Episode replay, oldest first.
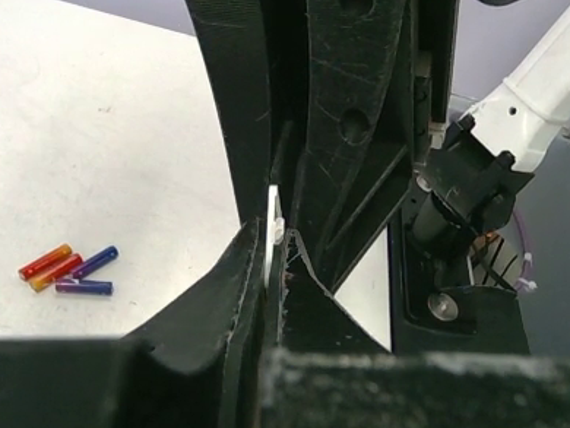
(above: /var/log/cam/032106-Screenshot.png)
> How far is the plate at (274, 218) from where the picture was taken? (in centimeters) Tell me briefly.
Roughly 15.1cm from the viewpoint.
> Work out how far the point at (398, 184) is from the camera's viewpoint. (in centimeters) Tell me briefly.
Depth: 19.9cm.
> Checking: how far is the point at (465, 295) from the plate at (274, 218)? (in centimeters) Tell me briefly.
Straight line: 44.9cm.
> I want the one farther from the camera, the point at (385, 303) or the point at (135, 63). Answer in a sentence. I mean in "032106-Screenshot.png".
The more distant is the point at (135, 63).
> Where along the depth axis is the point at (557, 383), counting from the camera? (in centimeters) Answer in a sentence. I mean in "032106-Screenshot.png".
I'd estimate 3.3cm.
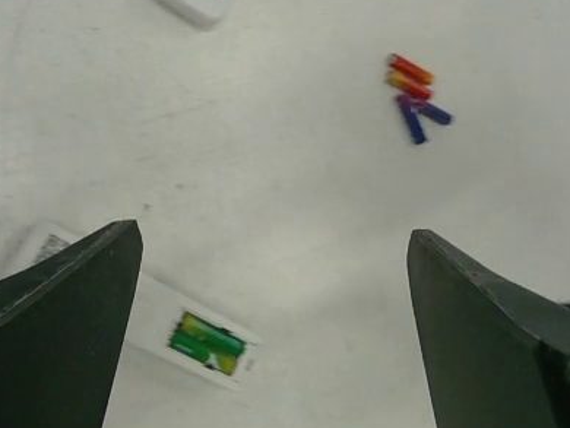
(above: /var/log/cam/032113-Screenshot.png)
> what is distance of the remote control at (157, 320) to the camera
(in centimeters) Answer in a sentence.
The camera is 31.9cm from the remote control at (157, 320).
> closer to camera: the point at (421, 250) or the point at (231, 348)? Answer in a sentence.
The nearer one is the point at (421, 250).
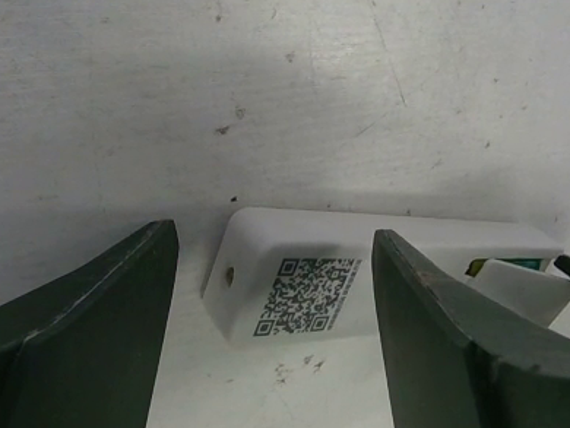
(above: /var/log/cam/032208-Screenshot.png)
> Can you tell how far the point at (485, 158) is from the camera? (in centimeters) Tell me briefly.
Maybe 21.1cm.
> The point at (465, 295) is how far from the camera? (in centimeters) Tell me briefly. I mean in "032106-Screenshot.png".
Estimated at 55.6cm.
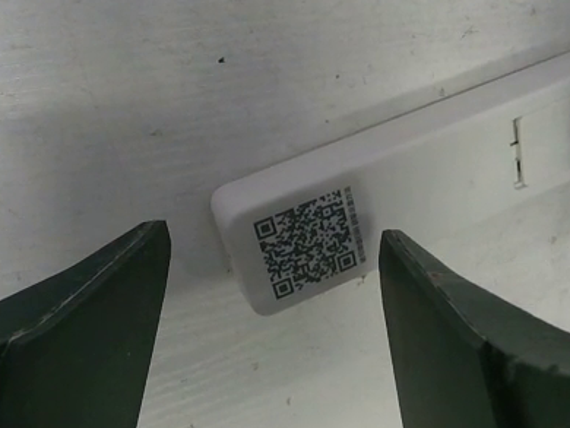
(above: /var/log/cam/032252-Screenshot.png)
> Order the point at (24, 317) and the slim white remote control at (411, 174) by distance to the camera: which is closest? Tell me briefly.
The point at (24, 317).
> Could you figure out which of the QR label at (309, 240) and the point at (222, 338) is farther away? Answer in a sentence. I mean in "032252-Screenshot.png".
The point at (222, 338) is further away.
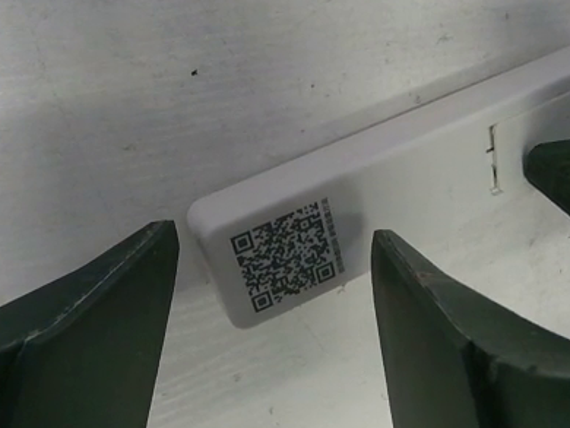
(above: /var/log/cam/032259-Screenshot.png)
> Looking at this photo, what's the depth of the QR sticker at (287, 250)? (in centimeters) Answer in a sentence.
I'd estimate 15.6cm.
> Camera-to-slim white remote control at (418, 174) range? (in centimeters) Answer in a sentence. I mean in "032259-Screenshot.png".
The slim white remote control at (418, 174) sits about 16.2cm away.
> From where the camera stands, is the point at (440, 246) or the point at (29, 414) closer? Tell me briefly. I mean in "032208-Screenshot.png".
Closer: the point at (29, 414)
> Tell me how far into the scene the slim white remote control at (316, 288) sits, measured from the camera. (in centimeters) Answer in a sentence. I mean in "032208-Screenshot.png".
That's 16.3cm.
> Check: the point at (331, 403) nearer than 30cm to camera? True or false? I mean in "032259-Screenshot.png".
True.
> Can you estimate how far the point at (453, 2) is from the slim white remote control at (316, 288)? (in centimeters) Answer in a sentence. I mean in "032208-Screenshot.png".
I'd say 9.4cm.
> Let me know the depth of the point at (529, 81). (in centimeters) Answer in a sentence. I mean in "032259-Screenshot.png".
I'd say 17.2cm.
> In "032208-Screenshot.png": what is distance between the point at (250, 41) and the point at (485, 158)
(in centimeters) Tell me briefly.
About 11.2cm, straight-line.
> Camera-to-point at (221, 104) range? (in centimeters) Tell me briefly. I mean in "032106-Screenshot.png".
15.9cm from the camera.
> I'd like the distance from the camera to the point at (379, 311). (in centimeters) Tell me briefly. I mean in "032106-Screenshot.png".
Estimated at 53.0cm.
